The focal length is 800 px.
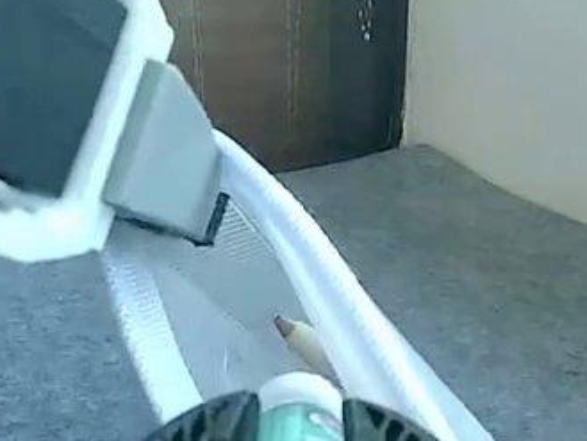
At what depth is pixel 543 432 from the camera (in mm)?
359

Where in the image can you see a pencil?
(298, 341)

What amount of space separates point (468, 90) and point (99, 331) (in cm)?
37.3

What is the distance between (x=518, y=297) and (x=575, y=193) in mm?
148

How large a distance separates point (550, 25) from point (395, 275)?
225 mm

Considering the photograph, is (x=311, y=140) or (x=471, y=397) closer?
(x=471, y=397)

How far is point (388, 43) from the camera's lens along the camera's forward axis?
28.59 inches

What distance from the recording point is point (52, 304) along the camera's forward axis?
482 mm

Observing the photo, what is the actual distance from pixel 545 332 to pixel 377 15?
1.236 feet

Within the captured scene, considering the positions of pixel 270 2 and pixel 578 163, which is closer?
pixel 578 163

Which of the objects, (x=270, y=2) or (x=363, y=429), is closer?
(x=363, y=429)

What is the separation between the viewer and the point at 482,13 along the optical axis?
63.8 centimetres

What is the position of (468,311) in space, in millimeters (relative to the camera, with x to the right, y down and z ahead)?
(102, 53, 463)

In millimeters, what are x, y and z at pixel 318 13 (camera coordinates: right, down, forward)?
(22, -182, 719)

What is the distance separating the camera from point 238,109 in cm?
71.1

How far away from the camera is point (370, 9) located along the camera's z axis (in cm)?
71.8

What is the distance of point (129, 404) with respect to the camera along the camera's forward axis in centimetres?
39.0

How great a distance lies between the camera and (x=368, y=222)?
583 millimetres
